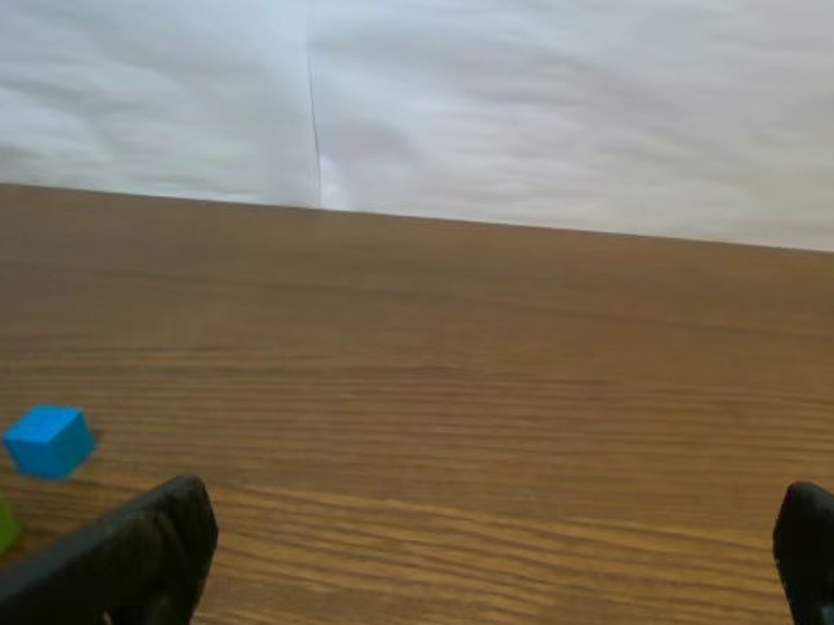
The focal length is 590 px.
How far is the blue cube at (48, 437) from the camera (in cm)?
32.0
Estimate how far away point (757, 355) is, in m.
0.45
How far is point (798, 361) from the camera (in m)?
0.45
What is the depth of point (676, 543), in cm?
29.8
